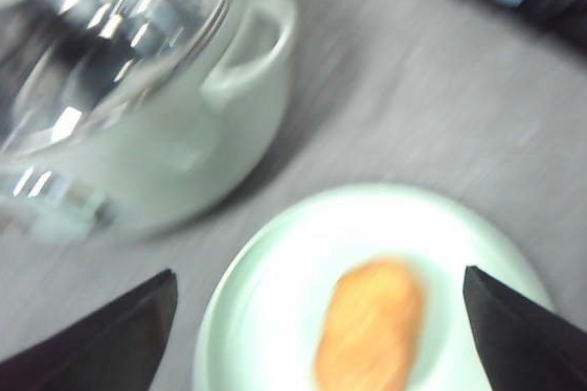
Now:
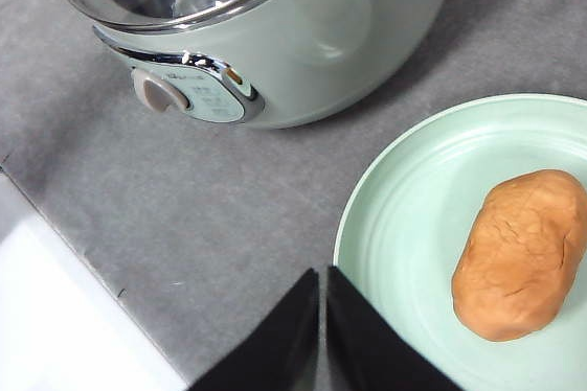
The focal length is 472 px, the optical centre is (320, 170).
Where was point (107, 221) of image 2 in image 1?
out of view
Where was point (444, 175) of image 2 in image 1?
[300, 267]
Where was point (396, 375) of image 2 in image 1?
on the gripper
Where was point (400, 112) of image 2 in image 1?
[257, 211]
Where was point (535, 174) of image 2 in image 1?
[371, 262]
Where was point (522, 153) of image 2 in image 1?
[364, 240]
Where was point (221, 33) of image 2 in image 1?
[64, 158]
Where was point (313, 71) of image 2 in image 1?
[165, 184]
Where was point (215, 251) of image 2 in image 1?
hidden
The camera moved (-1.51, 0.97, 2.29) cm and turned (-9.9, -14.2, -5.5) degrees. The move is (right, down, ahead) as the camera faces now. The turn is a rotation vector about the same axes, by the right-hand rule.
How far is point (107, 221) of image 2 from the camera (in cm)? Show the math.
In image 1: out of view, so can't triangulate
Estimated depth ≈ 39.4 cm
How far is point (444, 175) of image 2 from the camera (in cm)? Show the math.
In image 1: (300, 267)
Lens distortion: small
Without the rotation = (300, 267) rotated by (9.9, 14.2, 5.5) degrees = (412, 188)
Disparity in x = 412 − 444 = -32 px
Pixels from centre = 412 − 320 = 92 px
Depth = (focal length × move right − pixels from centre × move ahead) / disparity = (472 × (-1.51) − 92 × 2.29) / (-32) = (-712.72 − 210.68) / (-32) = -923.4 / (-32) = 28.9 cm
